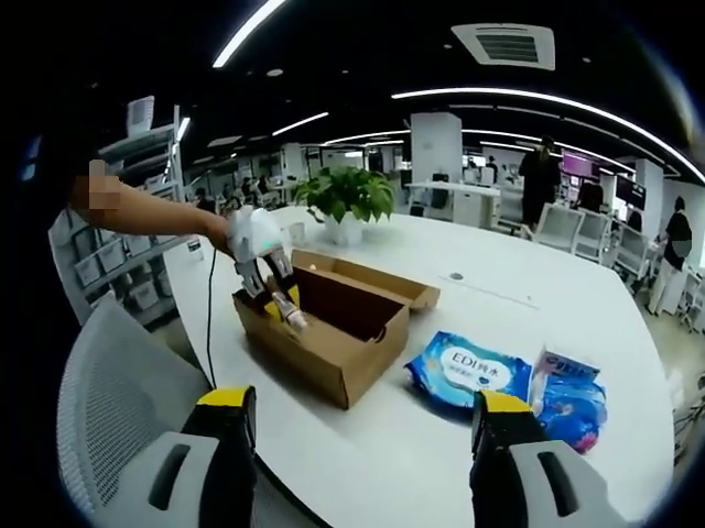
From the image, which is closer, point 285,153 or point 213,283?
point 213,283

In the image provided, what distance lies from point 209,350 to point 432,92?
183.92 inches

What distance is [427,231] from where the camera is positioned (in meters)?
0.984

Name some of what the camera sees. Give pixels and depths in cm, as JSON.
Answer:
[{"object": "potted plant", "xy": [347, 198], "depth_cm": 75.2}]

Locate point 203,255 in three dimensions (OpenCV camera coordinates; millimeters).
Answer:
(-726, -123, 877)

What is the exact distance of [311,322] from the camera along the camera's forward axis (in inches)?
17.94

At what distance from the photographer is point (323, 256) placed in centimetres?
58.3

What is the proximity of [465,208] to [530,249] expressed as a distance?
2.439 meters

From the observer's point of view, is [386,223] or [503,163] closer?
[386,223]

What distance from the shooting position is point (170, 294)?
6.316 ft

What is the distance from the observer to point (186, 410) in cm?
20.6

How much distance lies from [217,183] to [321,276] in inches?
252.01

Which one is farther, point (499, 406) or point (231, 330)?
point (231, 330)

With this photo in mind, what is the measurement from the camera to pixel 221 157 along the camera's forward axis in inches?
185.69

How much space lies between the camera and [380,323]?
1.260 ft

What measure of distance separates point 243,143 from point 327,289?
6594 millimetres

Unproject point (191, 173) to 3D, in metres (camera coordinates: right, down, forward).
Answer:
(-4.502, -2.880, 4.377)

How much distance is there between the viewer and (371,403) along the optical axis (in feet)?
0.960
